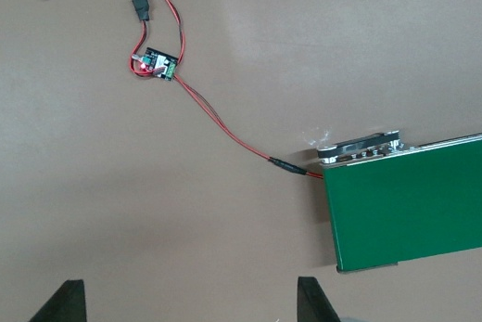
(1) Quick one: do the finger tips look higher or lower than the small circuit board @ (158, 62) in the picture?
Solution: lower
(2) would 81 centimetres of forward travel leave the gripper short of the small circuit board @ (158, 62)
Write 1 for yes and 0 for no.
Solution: 0
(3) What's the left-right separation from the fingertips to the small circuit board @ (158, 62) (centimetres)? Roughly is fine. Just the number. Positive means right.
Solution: -7
